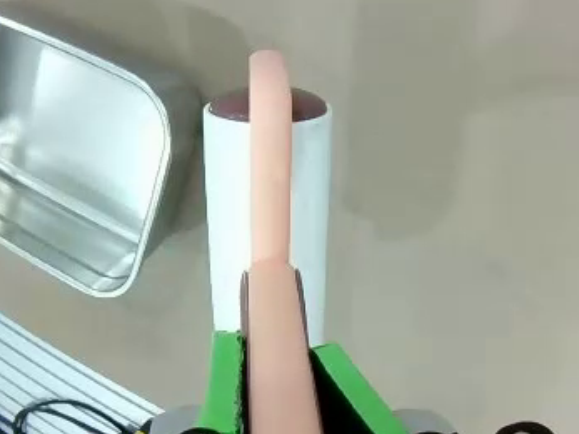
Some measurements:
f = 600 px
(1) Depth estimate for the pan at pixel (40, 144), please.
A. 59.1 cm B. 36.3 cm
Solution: B
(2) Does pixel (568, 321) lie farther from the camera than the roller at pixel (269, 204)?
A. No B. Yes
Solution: B
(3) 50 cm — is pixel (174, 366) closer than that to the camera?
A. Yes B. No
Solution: A
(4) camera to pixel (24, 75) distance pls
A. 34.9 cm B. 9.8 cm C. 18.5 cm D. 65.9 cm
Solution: A
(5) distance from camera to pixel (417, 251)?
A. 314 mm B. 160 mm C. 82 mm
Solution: A
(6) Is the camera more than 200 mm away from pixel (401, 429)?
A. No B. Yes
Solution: A
